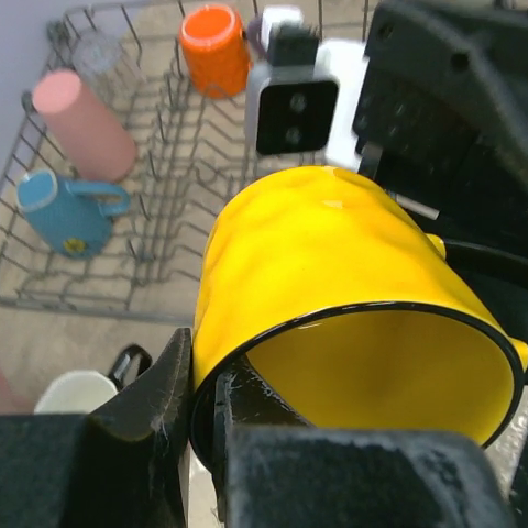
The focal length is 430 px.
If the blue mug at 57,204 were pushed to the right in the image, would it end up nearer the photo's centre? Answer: Yes.
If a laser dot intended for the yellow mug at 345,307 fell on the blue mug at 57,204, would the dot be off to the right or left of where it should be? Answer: Left.
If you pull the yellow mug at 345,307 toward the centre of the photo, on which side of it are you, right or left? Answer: Left.
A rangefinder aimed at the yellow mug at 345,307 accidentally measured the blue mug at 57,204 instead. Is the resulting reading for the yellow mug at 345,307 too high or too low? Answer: Too high.
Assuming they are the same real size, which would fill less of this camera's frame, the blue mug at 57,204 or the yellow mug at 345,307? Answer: The blue mug.
